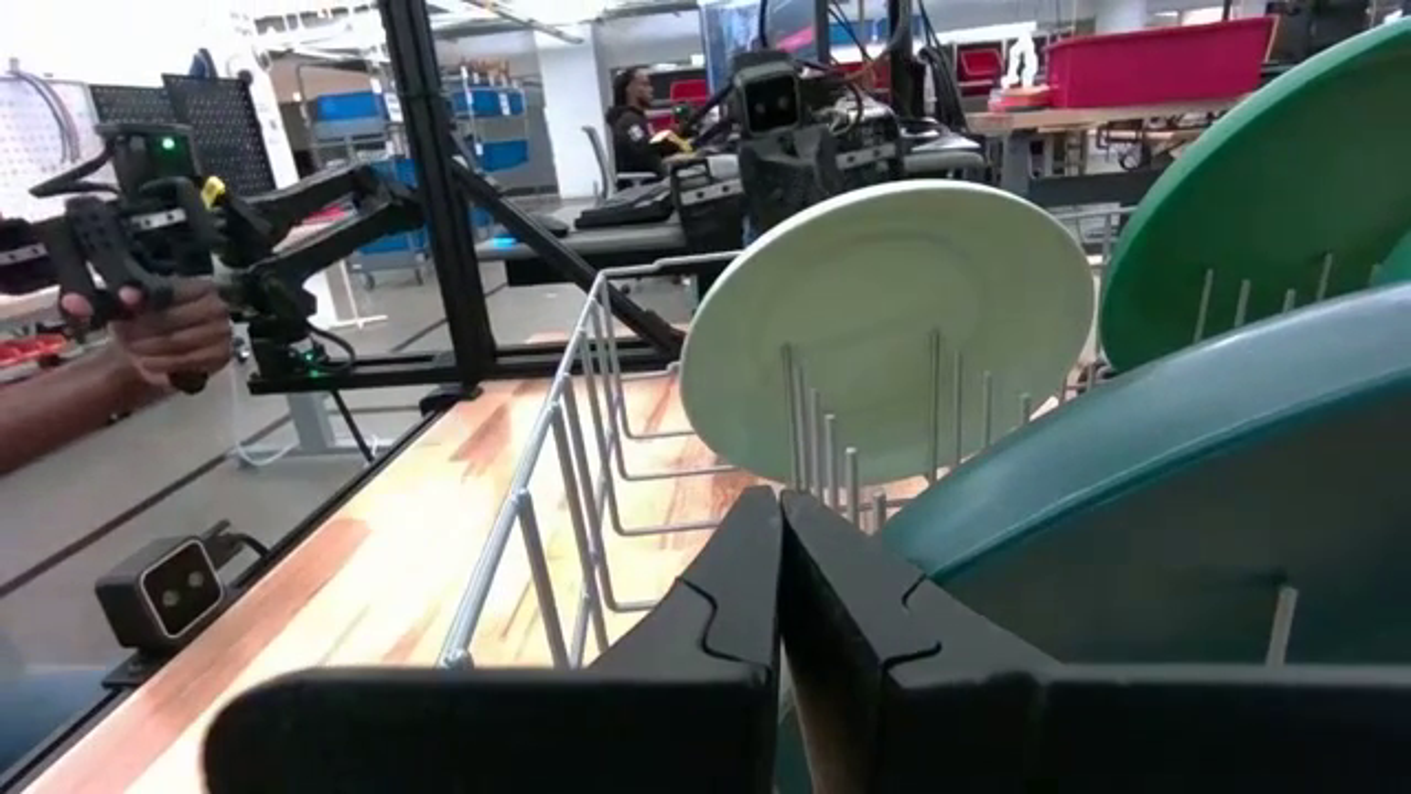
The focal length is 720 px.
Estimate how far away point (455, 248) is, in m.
0.749
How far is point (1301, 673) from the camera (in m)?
0.036
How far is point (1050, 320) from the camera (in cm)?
36.2
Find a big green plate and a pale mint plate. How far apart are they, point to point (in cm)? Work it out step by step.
Big green plate: at (1286, 190), depth: about 41.2 cm
Pale mint plate: at (918, 256), depth: about 34.2 cm
Gap across the image: about 24.3 cm
Depth gap = 41.2 - 34.2 = 7.0 cm
Straight-line distance = sqrt(gap across the image^2 + depth gap^2) = sqrt(24.3^2 + 7.0^2) = 25.3 cm
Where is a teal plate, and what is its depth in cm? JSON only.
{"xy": [1187, 444], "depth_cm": 10.7}
